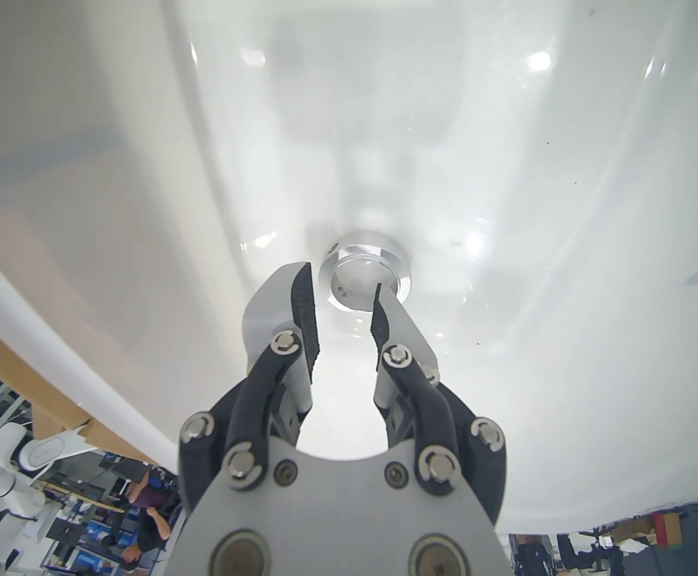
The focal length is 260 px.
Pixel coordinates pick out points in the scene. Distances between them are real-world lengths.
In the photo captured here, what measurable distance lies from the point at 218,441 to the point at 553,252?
165 millimetres

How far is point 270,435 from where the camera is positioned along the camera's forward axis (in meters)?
0.069

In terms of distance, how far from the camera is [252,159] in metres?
0.117

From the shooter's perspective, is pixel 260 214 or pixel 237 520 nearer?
pixel 237 520

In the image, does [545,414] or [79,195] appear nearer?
[79,195]

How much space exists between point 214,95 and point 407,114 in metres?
0.078

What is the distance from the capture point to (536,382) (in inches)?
7.71

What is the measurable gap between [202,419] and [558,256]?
17.1 cm

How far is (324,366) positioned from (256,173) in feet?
0.504

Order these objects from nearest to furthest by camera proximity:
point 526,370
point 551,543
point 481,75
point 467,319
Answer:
point 481,75 < point 467,319 < point 526,370 < point 551,543

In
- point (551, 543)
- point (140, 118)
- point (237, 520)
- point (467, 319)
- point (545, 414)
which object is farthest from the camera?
point (551, 543)

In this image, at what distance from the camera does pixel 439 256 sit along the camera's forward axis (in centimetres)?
13.8

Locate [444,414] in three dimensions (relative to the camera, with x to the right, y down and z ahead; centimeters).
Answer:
(2.8, 3.4, 7.0)

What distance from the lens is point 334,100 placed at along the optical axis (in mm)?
99

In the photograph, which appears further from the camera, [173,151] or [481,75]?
[173,151]

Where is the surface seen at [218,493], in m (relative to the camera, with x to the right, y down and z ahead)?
(-0.027, 0.045, 0.055)

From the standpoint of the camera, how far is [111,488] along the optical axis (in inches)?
103.33

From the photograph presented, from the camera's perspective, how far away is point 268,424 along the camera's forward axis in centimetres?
6.9

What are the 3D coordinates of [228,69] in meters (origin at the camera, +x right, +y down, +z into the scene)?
(-0.043, -0.086, 0.096)

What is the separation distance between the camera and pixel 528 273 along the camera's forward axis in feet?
0.454

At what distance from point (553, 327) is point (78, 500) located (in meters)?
4.463

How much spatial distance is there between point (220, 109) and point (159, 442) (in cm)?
14.4

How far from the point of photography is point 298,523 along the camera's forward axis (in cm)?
5.2
